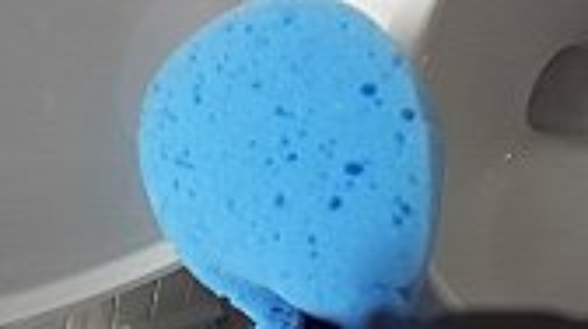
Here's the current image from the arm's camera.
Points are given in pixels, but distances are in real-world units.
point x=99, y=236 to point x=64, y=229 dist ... 1.8 centimetres
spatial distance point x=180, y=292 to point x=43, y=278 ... 62.2 centimetres
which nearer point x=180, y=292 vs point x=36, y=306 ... point x=36, y=306
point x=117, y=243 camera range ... 18.6 centimetres
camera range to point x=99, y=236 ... 18.0 centimetres
